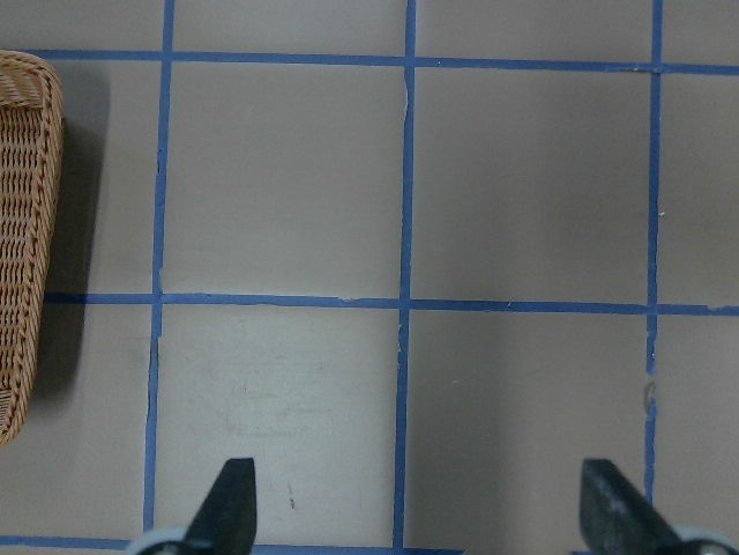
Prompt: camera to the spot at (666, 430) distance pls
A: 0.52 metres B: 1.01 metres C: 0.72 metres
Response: A

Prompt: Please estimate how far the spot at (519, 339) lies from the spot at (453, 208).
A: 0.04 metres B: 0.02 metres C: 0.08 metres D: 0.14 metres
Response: D

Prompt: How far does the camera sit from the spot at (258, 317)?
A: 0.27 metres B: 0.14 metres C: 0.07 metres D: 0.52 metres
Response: D

